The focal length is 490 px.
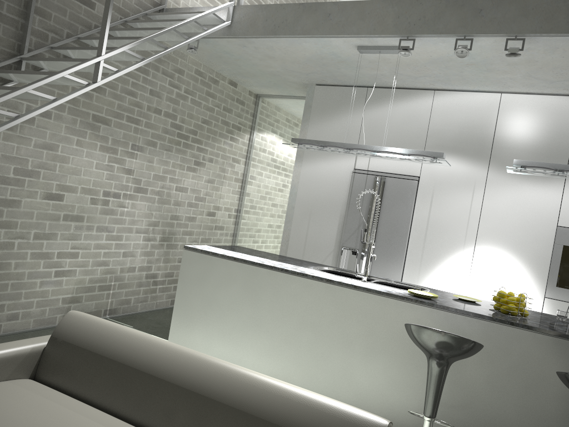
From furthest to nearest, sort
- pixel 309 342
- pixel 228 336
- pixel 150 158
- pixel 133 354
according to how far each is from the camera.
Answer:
pixel 150 158 > pixel 228 336 > pixel 309 342 > pixel 133 354

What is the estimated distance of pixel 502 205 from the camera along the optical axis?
16.3 ft

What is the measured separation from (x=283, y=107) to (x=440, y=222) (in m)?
2.84

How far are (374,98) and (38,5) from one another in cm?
346

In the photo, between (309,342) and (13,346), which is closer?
(13,346)

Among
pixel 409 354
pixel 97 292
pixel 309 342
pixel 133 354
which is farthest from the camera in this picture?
pixel 97 292

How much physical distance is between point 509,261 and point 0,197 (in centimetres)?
466

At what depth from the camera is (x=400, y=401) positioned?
3.44m

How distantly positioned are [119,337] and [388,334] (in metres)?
1.90

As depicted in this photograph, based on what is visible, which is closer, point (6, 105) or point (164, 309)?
point (6, 105)

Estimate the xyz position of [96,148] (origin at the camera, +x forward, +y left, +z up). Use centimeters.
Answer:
(471, 180, 62)

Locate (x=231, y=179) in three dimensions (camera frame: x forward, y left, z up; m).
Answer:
(6.87, 0.73, 0.47)

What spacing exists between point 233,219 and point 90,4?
3.44 metres

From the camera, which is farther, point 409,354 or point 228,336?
point 228,336

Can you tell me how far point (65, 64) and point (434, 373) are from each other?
337cm

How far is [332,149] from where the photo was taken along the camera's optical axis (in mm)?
4383

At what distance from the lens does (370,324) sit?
3.57 metres

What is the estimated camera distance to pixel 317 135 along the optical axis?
19.5ft

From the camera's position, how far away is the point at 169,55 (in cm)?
539

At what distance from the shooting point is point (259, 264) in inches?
158

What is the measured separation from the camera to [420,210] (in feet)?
17.5

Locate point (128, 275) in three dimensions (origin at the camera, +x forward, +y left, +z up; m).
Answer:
(5.35, 1.70, -0.67)

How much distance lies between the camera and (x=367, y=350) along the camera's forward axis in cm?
357
